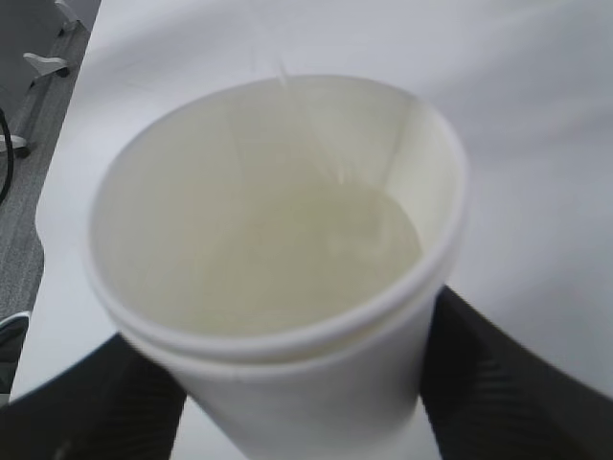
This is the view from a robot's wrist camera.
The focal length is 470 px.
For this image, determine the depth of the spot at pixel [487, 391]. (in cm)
8.0 centimetres
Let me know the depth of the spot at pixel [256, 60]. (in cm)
36.9 centimetres
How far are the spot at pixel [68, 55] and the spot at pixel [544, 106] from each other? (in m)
2.177 metres
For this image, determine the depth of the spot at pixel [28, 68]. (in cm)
198.4 centimetres
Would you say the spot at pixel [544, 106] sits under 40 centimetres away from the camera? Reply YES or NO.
YES
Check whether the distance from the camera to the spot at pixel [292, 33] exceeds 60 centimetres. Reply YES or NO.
NO
